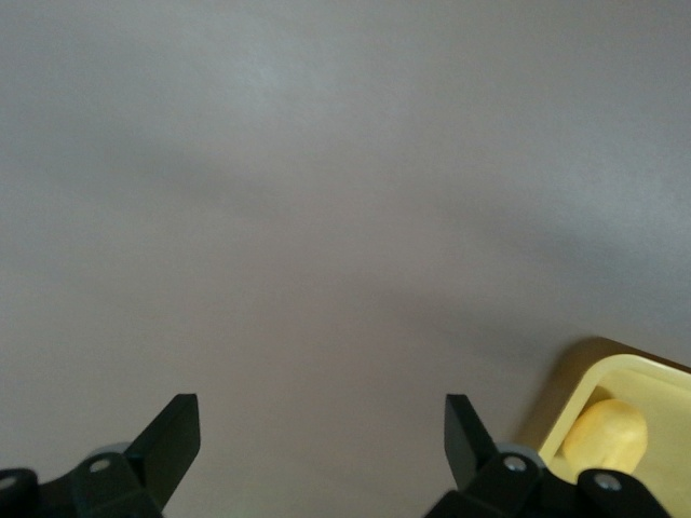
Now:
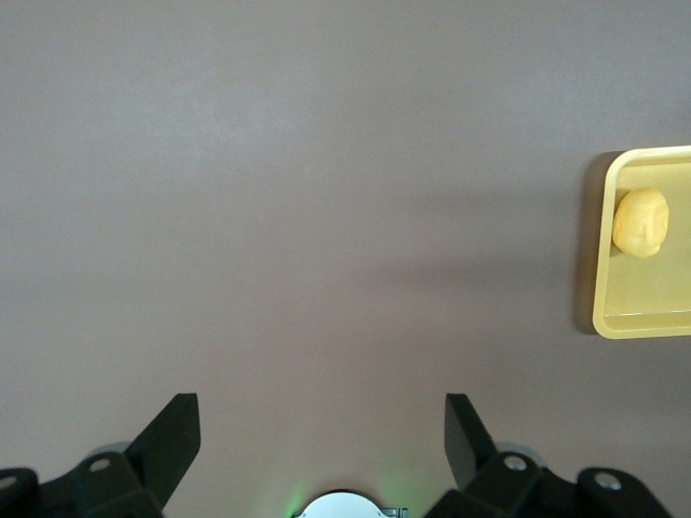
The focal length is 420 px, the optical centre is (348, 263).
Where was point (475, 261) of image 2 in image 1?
[388, 392]
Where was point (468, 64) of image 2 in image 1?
[473, 155]
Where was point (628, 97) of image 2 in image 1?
[661, 284]
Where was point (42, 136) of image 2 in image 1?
out of view
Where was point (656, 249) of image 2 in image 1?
hidden
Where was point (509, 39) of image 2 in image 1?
[539, 146]
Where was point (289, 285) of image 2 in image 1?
[162, 323]
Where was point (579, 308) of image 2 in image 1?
hidden
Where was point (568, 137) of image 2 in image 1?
[563, 299]
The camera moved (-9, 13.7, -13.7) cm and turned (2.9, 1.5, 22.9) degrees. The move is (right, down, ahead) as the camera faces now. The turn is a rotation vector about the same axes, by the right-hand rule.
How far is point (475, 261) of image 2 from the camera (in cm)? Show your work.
Same point in image 1: (388, 392)
Lens distortion: small
Corrected for the turn = (388, 392) rotated by (-2.9, -1.5, -22.9) degrees = (430, 390)
Shift in y = 390 - 261 = 129 px
Pixels from centre = 390 - 263 = 127 px
Depth = (focal length * move down - pixels from centre * move ahead) / shift = (420 * 13.7 - 127 * (-13.7)) / 129 = (5754 - (-1739.9)) / 129 = 7493.9 / 129 = 58.1 cm
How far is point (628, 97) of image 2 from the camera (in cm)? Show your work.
Same point in image 1: (661, 284)
Lens distortion: small
Corrected for the turn = (661, 284) rotated by (-2.9, -1.5, -22.9) degrees = (631, 185)
Shift in y = 185 - 97 = 88 px
Pixels from centre = 185 - 263 = -78 px
Depth = (focal length * move down - pixels from centre * move ahead) / shift = (420 * 13.7 - (-78) * (-13.7)) / 88 = (5754 - 1068.6) / 88 = 4685.4 / 88 = 53.2 cm
